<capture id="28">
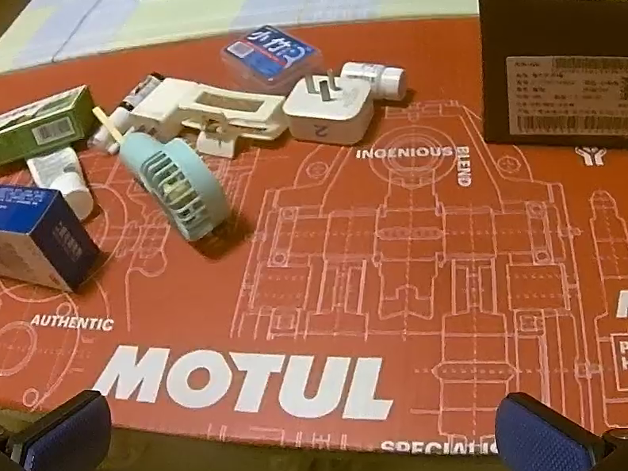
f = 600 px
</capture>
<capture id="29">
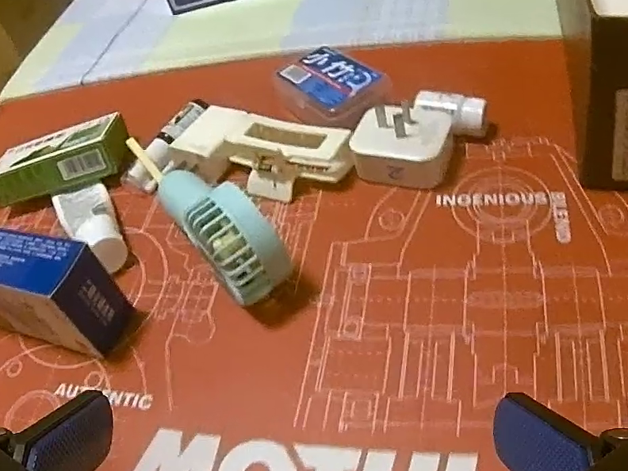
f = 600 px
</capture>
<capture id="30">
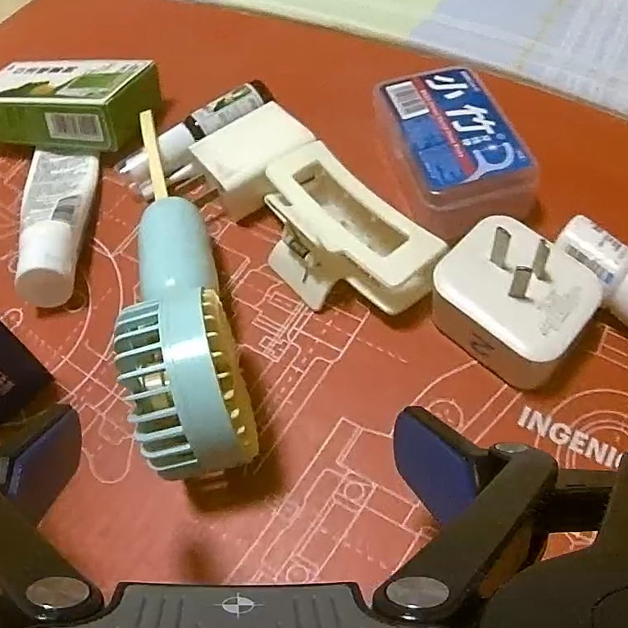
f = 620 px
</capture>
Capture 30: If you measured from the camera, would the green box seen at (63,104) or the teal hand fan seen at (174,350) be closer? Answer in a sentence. I'd say the teal hand fan.
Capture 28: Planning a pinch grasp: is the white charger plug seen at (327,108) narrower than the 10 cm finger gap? yes
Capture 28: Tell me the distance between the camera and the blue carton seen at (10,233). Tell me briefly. 34.4 cm from the camera.
